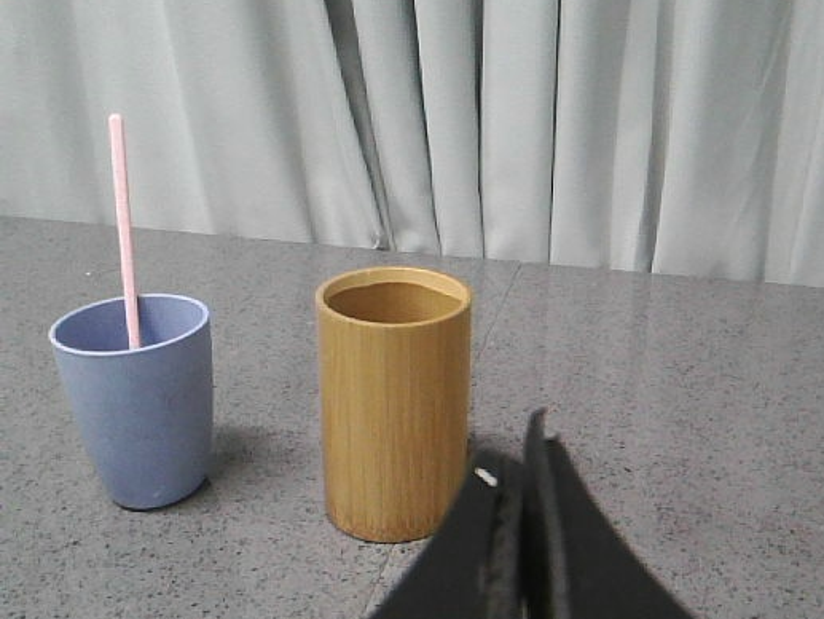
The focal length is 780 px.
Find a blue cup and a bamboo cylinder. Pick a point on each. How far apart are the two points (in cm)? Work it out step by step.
Blue cup: pixel (139, 399), depth ~ 40.9 cm
Bamboo cylinder: pixel (373, 375), depth ~ 38.6 cm
Difference across the image ~ 12.5 cm
Depth difference = 40.9 - 38.6 = 2.3 cm
Distance = sqrt(difference across the image**2 + depth difference**2) = sqrt(12.5**2 + 2.3**2) = 12.7 cm
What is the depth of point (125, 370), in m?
0.400
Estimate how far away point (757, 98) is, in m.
0.755
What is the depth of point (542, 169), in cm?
80.1
